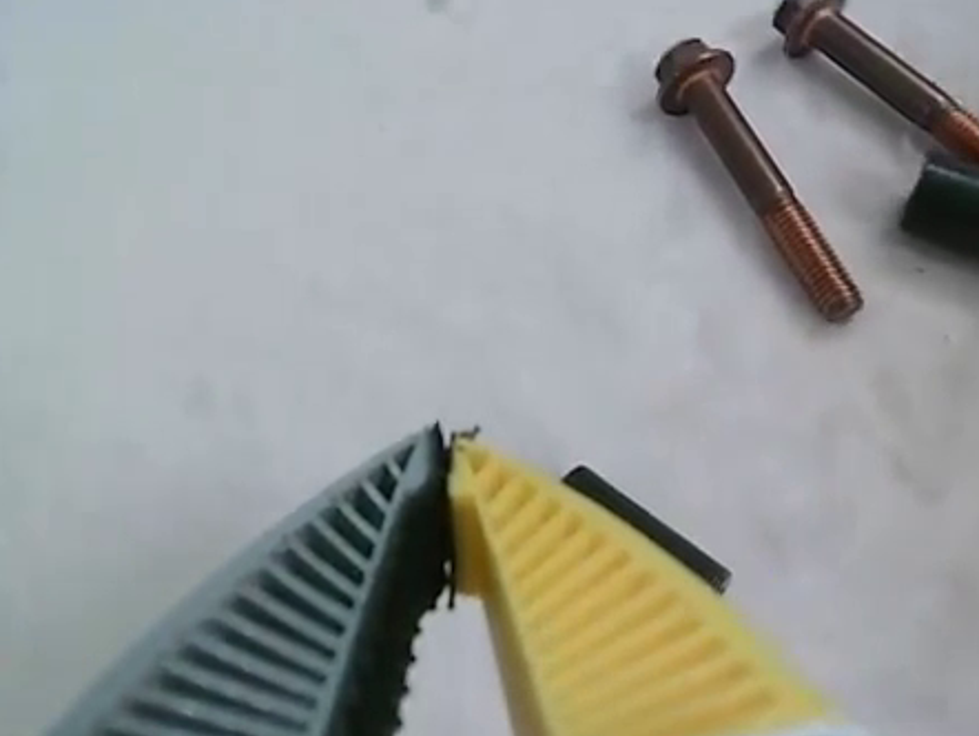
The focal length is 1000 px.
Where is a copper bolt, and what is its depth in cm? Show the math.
Position in the image: (692, 74)
Opposite edges: (675, 44), (825, 319)
Size in pixels = √((825 - 675)² + (319 - 44)²) = 313 px
Actual size ≈ 7.5 cm
Depth = focal length · actual size / size in pixels = 1000 · 7.5 / 313 = 24.0 cm
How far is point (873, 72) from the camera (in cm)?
23.7
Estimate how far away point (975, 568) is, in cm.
18.5
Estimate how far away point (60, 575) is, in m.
0.202
